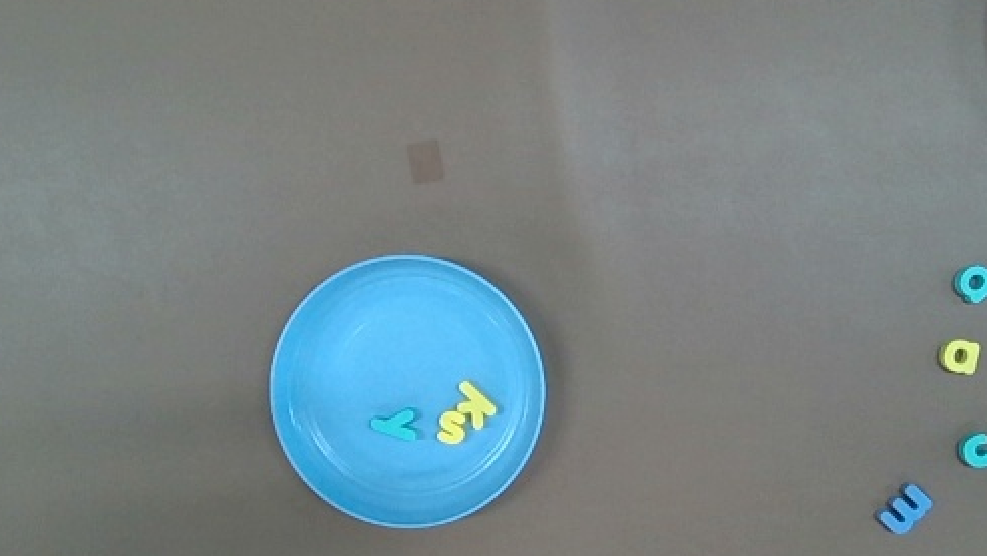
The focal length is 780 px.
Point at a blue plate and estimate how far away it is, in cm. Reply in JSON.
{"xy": [380, 350], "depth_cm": 57.5}
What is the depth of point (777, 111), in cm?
56.6
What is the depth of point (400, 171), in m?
0.571
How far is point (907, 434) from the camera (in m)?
0.579
